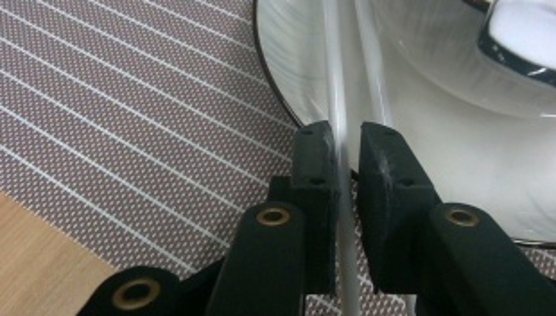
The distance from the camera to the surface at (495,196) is one hundred twenty-six millimetres.
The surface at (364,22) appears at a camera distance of one hundred forty-five millimetres.
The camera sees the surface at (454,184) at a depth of one hundred thirty millimetres.
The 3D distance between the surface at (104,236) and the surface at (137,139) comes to thirty-eight millimetres.
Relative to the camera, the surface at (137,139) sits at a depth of one hundred fifty-eight millimetres.
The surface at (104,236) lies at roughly one hundred forty-two millimetres from the camera.
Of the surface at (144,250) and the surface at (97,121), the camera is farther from the surface at (97,121).
